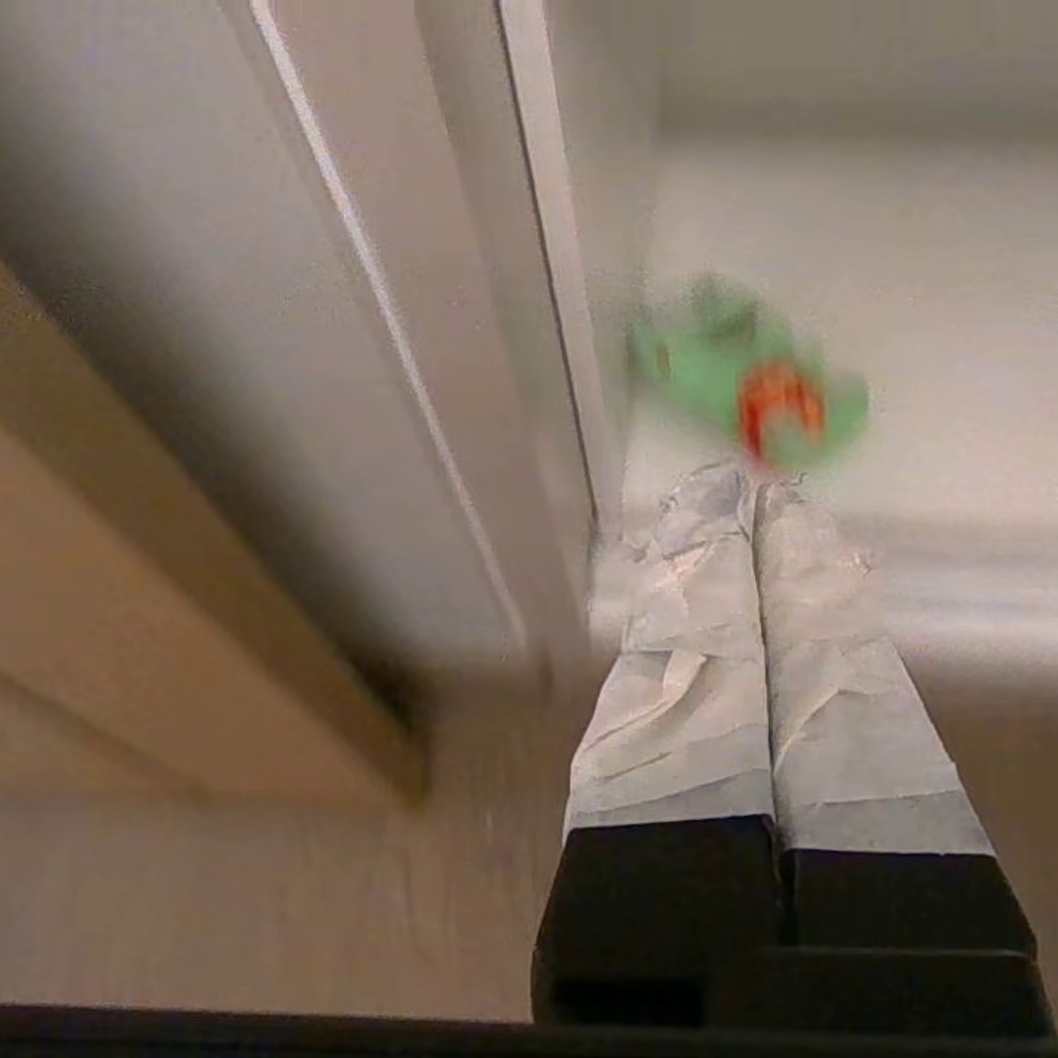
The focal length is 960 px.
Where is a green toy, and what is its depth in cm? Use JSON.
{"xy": [717, 350], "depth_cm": 73.5}
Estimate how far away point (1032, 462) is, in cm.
76.6
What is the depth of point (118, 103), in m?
0.319
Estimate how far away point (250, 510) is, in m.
0.548
